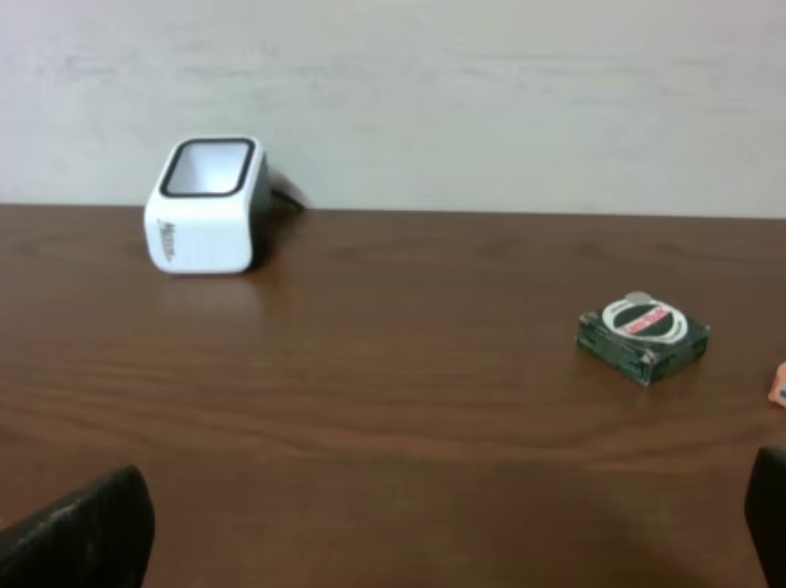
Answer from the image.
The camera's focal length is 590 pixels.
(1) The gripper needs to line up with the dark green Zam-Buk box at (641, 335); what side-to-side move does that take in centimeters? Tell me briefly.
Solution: Estimate: 13.2 cm right.
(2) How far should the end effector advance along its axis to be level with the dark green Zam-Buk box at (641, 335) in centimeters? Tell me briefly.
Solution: About 26.8 cm, forward only.
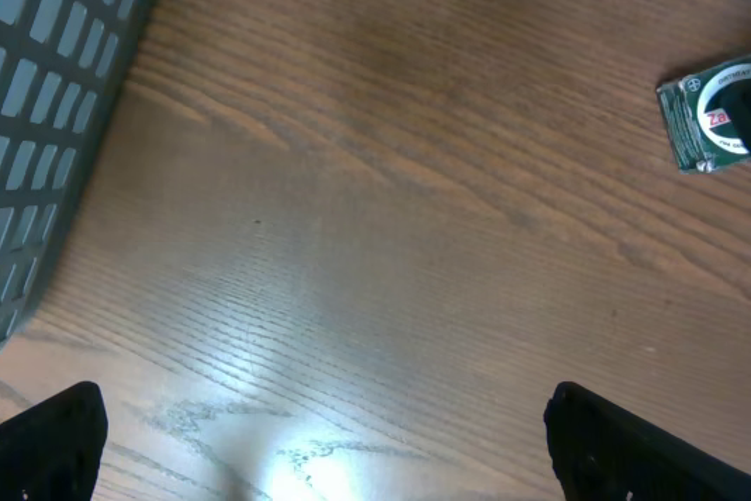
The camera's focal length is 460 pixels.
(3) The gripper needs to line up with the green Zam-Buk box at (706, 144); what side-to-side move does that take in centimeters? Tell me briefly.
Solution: Estimate: 24.5 cm right.
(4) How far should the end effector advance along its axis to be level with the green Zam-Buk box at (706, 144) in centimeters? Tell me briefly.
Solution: About 21.7 cm, forward only.
